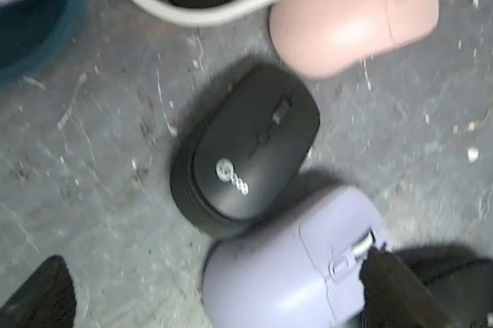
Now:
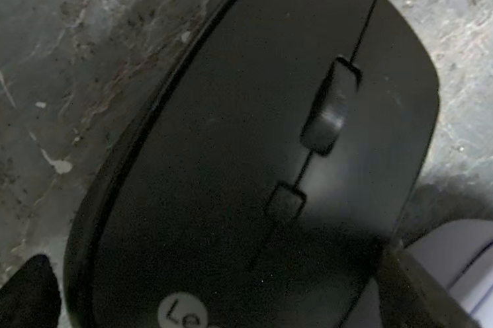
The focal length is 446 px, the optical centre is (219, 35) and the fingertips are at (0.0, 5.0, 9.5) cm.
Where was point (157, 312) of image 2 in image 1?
[216, 167]
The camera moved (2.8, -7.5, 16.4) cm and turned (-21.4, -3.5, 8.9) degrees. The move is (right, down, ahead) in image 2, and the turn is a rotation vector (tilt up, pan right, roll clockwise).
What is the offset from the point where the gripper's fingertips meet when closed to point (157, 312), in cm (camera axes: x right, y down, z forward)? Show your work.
In image 1: (216, 167)
Lens distortion: small
With the camera's turn undone = (216, 167) rotated by (21.4, 3.5, -8.9) degrees = (250, -6)
Parallax in y = -6 − 312 = -318 px
Pixels from centre = -6 − 35 = -41 px
Depth = (focal length × move down − pixels from centre × move ahead) / parallax = (446 × (-7.5) − (-41) × 16.4) / (-318) = (-3345 − (-672.4)) / (-318) = -2672.6 / (-318) = 8.4 cm
Right of the camera ≈ -1.2 cm
Down from the camera ≈ 4.9 cm
Offset = (right, down, depth) − fingertips = (-1.2, 4.9, 8.4) − (0.0, 5.0, 9.5) = (-1.2, -0.1, -1.1) cm
Would the fingertips close on that exact spot? yes
